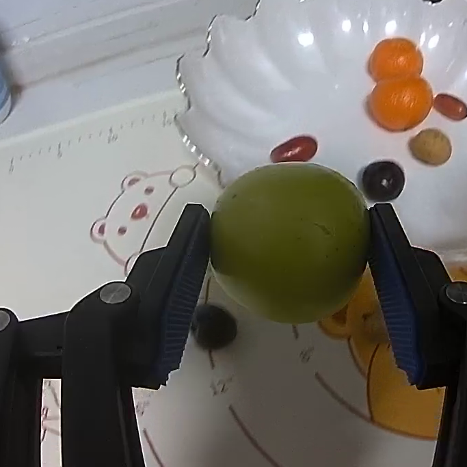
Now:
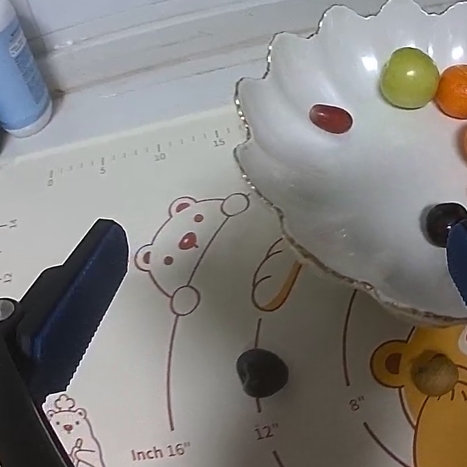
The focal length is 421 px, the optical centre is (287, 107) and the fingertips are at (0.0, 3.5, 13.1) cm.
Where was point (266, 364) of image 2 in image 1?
[215, 316]
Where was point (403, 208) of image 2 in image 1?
[341, 167]
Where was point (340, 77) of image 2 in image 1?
[277, 53]
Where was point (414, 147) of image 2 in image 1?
[350, 112]
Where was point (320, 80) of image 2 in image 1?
[259, 57]
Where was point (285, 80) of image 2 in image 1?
[225, 57]
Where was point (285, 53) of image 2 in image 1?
[224, 33]
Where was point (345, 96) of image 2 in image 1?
[283, 69]
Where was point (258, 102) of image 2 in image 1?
[198, 76]
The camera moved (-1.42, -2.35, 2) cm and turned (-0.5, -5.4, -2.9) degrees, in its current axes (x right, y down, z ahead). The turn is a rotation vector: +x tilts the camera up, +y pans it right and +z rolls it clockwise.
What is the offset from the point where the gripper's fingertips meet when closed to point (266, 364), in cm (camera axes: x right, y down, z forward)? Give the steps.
Match in image 1: (215, 316)
Lens distortion: too large to triangulate
Depth by eye ≈ 18.3 cm
Right of the camera ≈ -1.0 cm
Down from the camera ≈ 12.9 cm
Offset = (right, down, depth) - fingertips = (-1.0, 12.9, 18.3) - (0.0, 3.5, 13.1) = (-1.0, 9.4, 5.2) cm
Between the fingers? no
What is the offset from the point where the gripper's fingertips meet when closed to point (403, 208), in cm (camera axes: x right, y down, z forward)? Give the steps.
Match in image 1: (341, 167)
Lens distortion: too large to triangulate
Depth by eye ≈ 26.9 cm
Right of the camera ≈ 7.8 cm
Down from the camera ≈ 6.8 cm
Offset = (right, down, depth) - fingertips = (7.8, 6.8, 26.9) - (0.0, 3.5, 13.1) = (7.8, 3.3, 13.8) cm
Between the fingers? no
